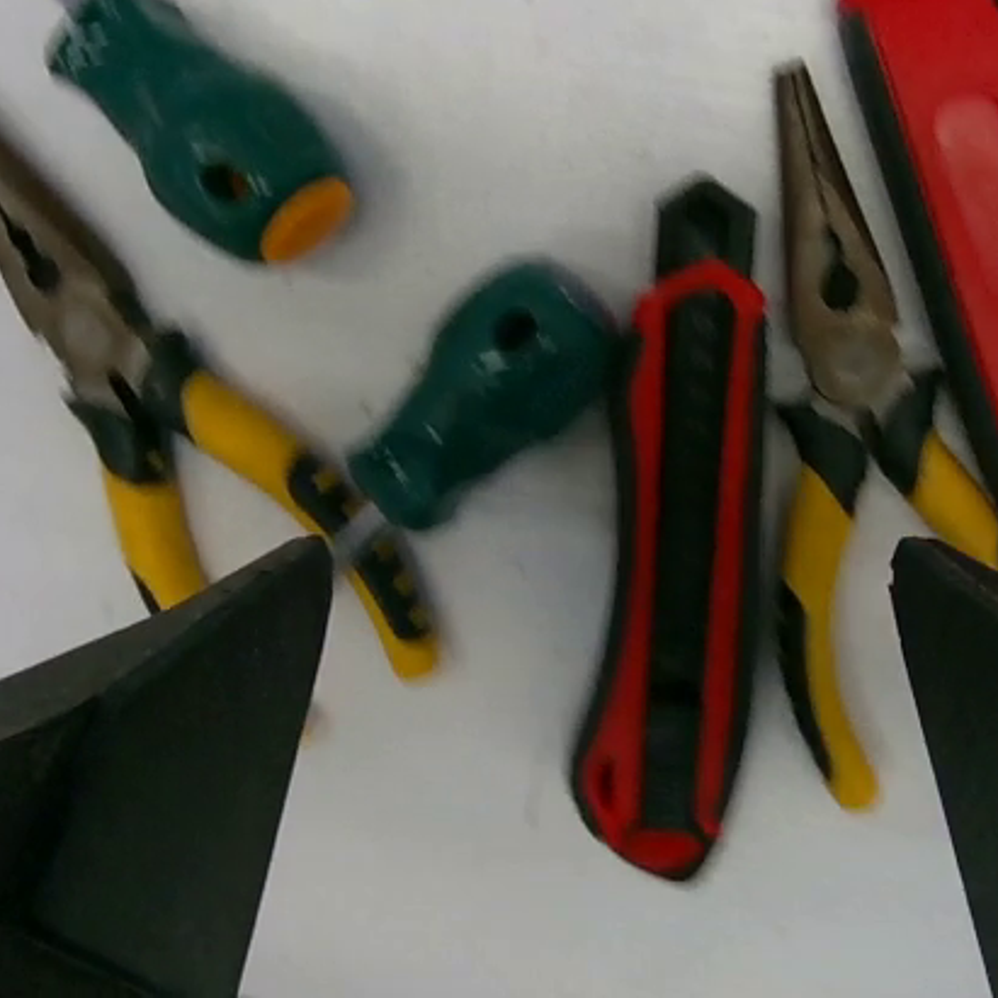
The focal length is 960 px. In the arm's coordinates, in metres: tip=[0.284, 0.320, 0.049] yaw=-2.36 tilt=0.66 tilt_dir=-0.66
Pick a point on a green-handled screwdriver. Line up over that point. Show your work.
Green-handled screwdriver: pixel (236, 159)
Spot straight below the gripper: (634, 488)
Error right in the image ~ -0.070 m
Error up in the image ~ 0.066 m
Image right, in the arm's axes = (cos(yaw), sin(yaw)) = (cos(-2.36), sin(-2.36)) = (-0.710, -0.704)
Image up, in the arm's axes = (-sin(yaw), cos(yaw)) = (0.704, -0.710)
Move = error right * image right + error up * image up = -0.070 * (-0.710, -0.704) + 0.066 * (0.704, -0.710) = (0.096, 0.002) m
New position = tip + move = (0.284, 0.320) + (0.096, 0.002) = (0.380, 0.322) m
Length of the move = sqrt(0.096**2 + 0.002**2) = 0.096 m
Lined up before moving (within 0.02 m)? 0.096 >= 0.02, so no
